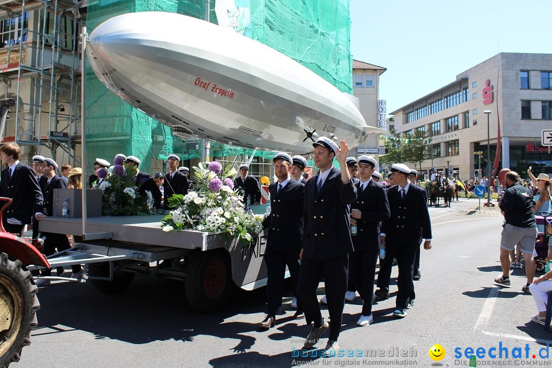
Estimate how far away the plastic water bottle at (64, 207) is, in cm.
601.2
